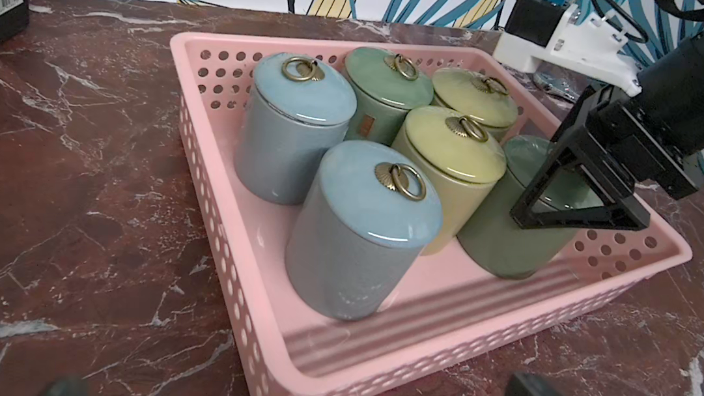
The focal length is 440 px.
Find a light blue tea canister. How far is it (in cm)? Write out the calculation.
Pixel: (302, 101)
Edge pixels: (279, 203), (311, 58)
Span in pixels = √((311 - 279)² + (203 - 58)²) = 148 px
Actual span ≈ 10.9 cm
Depth = focal length · actual span / span in pixels = 440 · 10.9 / 148 = 32.4 cm
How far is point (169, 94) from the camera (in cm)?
41.3
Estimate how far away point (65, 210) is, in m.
0.298
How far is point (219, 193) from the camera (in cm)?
23.9
